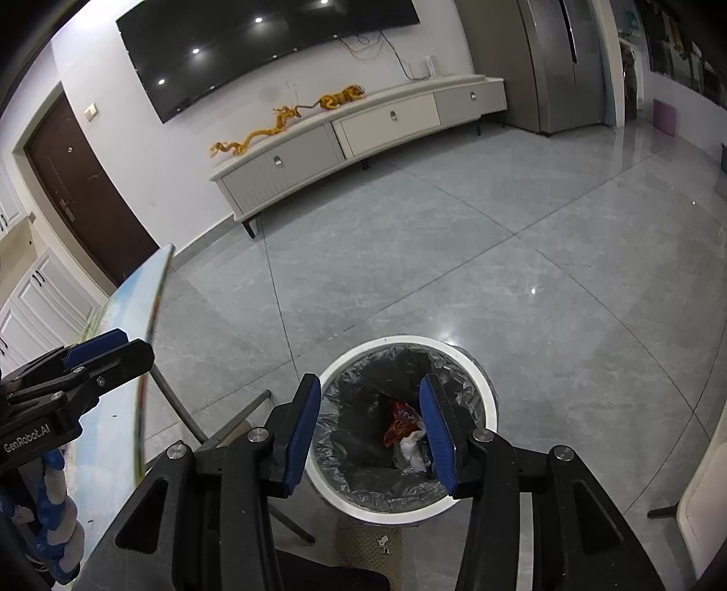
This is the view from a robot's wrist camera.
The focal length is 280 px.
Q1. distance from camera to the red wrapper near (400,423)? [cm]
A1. about 42.0 cm

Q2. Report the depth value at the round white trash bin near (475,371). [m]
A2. about 0.319 m

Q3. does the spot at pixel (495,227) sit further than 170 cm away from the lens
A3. no

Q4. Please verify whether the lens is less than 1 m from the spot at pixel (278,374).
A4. yes

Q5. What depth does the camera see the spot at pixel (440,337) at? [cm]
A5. about 67.0 cm

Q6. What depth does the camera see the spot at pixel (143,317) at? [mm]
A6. about 278 mm

